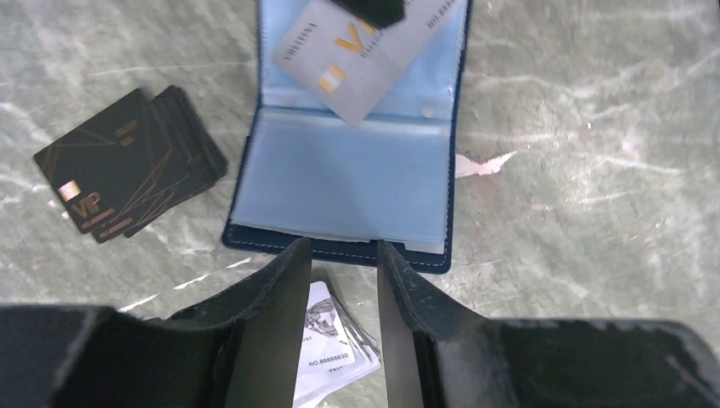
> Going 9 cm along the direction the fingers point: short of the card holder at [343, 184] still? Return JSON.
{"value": false}
